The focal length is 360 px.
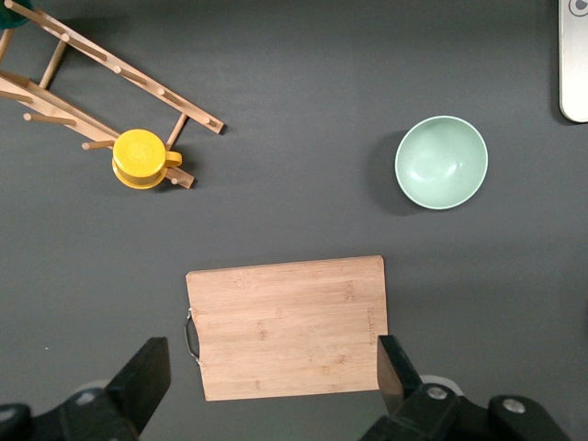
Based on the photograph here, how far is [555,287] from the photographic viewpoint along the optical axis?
59.8 centimetres

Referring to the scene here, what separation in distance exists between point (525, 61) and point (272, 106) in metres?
0.396

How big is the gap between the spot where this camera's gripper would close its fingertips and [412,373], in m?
0.069

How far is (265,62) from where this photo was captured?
55.5cm

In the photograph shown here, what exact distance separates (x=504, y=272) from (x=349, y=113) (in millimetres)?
372

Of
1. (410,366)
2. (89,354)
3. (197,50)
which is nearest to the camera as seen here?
(410,366)

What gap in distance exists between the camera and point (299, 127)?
22.39 inches

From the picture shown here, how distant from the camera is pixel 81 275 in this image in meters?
0.618

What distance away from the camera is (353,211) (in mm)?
588

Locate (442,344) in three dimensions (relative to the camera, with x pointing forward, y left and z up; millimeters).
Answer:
(619, -255, -209)

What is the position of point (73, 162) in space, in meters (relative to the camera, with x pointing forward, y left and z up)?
(0.588, 0.371, 0.104)

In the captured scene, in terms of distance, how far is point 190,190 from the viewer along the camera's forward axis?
59.0cm

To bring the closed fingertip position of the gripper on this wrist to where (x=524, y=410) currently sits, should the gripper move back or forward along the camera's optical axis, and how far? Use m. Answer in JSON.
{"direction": "back", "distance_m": 0.071}

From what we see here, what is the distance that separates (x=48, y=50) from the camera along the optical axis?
0.561m

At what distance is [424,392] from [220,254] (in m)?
0.528

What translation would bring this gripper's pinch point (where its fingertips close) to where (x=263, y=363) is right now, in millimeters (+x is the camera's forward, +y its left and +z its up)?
(457, 48, -181)

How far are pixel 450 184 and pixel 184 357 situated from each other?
543mm

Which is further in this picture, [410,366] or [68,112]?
[68,112]

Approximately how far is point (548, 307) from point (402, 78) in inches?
18.05

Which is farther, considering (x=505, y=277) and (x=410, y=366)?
(x=505, y=277)

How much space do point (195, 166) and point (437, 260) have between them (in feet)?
1.418

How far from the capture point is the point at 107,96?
56.9cm

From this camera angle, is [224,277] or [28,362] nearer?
[224,277]

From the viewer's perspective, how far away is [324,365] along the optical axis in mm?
617

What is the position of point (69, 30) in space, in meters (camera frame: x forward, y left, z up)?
(0.485, 0.313, 0.266)

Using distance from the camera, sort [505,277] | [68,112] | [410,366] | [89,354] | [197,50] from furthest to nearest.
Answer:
[89,354], [505,277], [197,50], [68,112], [410,366]

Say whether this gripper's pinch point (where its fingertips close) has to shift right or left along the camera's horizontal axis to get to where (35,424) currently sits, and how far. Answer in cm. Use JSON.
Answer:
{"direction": "left", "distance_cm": 6.3}
